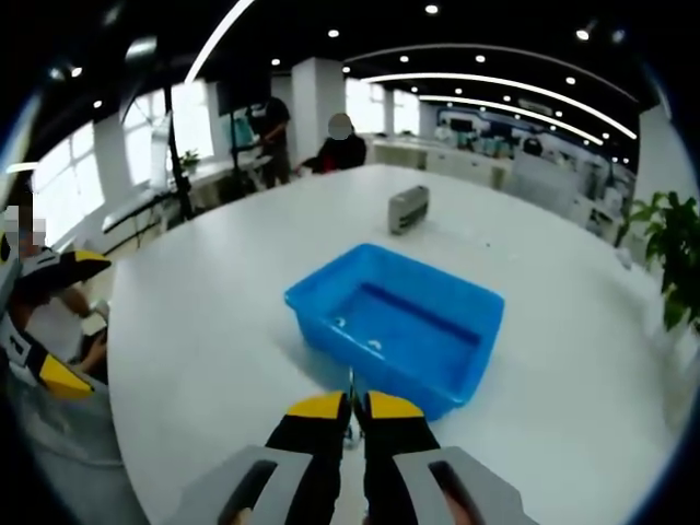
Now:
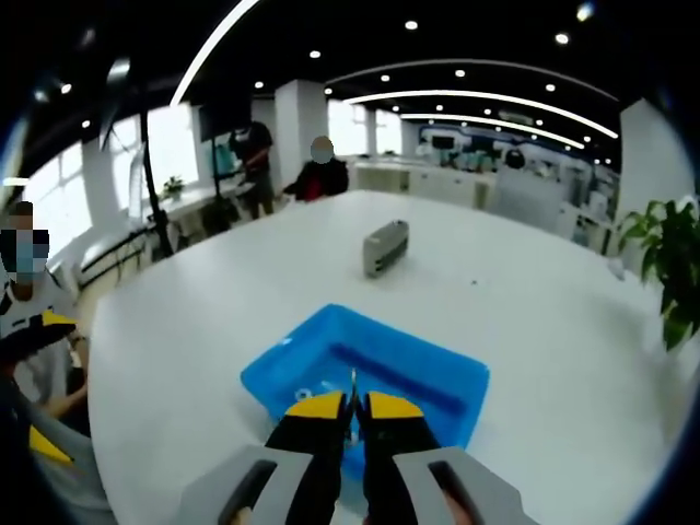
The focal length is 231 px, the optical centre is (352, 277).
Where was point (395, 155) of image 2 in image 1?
[412, 136]
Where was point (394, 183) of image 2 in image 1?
[411, 162]
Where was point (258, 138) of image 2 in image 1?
[275, 114]
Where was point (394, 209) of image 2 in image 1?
[413, 181]
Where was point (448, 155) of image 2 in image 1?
[466, 139]
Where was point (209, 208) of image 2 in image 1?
[226, 180]
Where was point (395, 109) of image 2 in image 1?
[413, 90]
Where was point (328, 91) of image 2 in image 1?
[346, 69]
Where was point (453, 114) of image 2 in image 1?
[472, 98]
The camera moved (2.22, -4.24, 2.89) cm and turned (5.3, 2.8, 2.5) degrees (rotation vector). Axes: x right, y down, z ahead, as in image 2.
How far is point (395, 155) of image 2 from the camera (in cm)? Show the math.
Match in image 1: (412, 136)
Lens distortion: too large to triangulate
Depth: about 439.8 cm
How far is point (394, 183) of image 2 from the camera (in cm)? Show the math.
Match in image 1: (411, 162)
Lens distortion: too large to triangulate
Depth: about 320.5 cm
